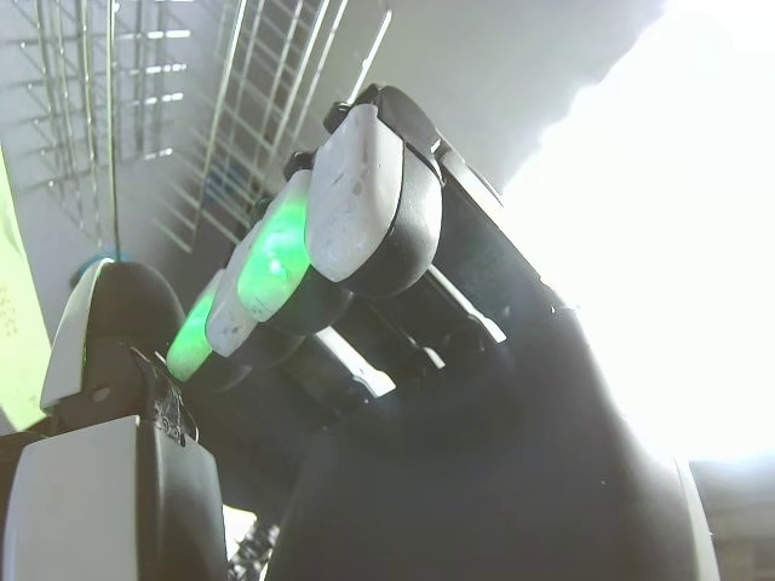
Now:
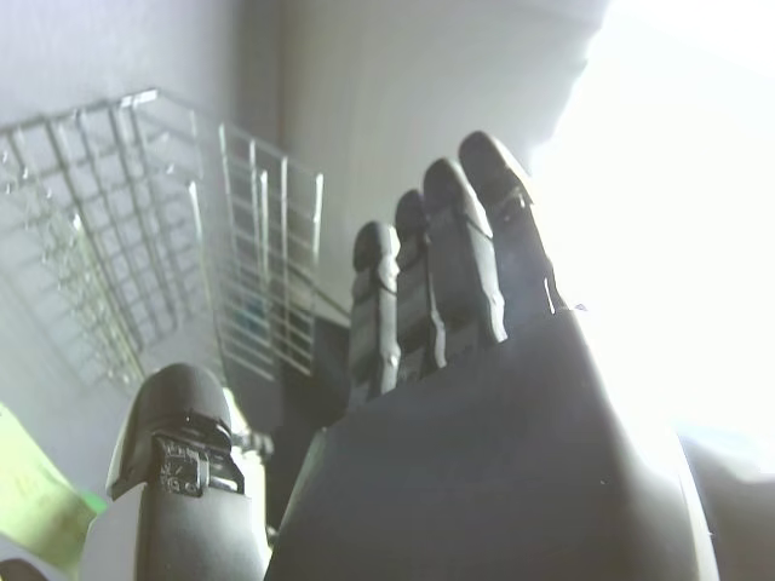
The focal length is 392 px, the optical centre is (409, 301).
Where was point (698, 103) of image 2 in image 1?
[745, 89]
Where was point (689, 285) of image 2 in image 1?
[663, 266]
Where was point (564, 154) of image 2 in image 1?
[608, 100]
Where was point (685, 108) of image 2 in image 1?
[733, 90]
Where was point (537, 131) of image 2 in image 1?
[591, 66]
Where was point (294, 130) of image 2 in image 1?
out of view
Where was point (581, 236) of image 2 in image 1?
[589, 192]
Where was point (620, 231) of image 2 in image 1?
[626, 197]
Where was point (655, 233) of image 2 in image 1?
[656, 207]
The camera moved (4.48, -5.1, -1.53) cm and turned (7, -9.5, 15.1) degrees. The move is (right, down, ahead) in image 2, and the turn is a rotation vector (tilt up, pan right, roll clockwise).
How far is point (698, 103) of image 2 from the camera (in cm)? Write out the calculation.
Same point in image 1: (745, 89)
Lens distortion: too large to triangulate
Estimated depth ≈ 29.7 cm
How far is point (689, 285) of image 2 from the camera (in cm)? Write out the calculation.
Same point in image 1: (663, 266)
Lens distortion: small
Corrected for the turn = (663, 266) rotated by (-7, 9.5, -15.1) degrees = (747, 230)
Parallax in x = 747 − 689 = 58 px
Pixels from centre = 747 − 409 = 338 px
Depth = (focal length × move right − pixels from centre × move ahead) / parallax = (392 × 4.48 − 338 × (-1.53)) / 58 = (1756.16 − (-517.14)) / 58 = 2273.3 / 58 = 39.2 cm
